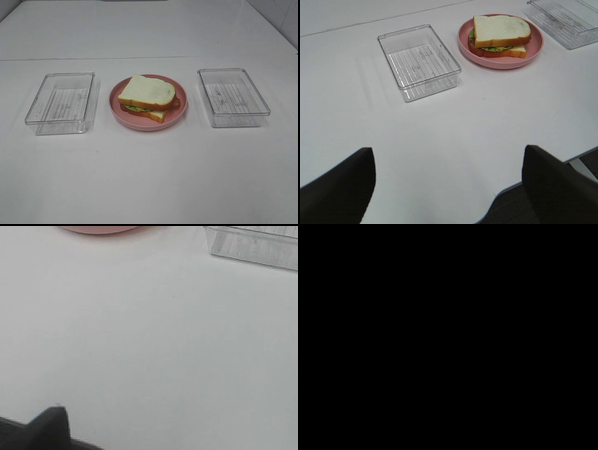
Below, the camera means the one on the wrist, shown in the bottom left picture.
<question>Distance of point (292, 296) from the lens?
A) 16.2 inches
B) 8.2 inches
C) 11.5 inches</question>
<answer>A) 16.2 inches</answer>
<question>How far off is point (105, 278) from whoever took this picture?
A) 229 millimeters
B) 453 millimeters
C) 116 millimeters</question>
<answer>B) 453 millimeters</answer>
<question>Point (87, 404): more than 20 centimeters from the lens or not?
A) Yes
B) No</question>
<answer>A) Yes</answer>
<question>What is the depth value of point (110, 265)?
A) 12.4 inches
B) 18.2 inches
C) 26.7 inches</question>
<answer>B) 18.2 inches</answer>
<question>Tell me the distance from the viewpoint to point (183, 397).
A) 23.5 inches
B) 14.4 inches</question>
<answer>B) 14.4 inches</answer>
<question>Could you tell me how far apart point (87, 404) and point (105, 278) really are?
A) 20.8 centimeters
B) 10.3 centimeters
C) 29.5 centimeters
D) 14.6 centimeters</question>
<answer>D) 14.6 centimeters</answer>
